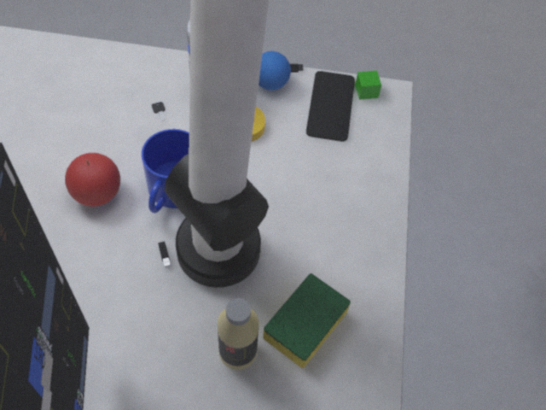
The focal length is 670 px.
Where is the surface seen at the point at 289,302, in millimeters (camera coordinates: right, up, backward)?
(23, -135, -927)

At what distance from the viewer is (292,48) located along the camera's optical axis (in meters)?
2.515

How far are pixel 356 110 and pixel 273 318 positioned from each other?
43.0 cm

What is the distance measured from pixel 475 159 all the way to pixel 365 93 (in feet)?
4.019

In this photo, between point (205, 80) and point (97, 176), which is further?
point (97, 176)

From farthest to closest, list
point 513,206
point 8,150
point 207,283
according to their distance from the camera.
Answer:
point 513,206, point 8,150, point 207,283

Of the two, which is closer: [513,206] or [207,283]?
[207,283]

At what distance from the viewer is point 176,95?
1.167 m

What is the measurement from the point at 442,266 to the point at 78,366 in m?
1.469

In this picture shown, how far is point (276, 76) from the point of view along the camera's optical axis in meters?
1.134

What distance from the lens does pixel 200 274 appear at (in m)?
0.947

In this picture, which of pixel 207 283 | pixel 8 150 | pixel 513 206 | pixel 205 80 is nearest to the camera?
pixel 205 80

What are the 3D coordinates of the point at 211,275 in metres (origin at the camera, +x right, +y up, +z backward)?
(-0.087, -0.099, -0.945)

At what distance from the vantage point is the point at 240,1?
1.927 ft

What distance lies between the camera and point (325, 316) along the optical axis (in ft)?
3.014

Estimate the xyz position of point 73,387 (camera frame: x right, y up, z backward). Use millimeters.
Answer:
(-222, -203, -751)

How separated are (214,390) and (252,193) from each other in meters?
0.270

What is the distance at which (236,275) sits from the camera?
3.122 ft

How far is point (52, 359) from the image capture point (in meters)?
0.662

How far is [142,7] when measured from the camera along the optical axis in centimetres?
259.6

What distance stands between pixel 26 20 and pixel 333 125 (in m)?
1.820

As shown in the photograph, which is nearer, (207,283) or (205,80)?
(205,80)

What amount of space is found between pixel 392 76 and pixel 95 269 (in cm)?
173.1
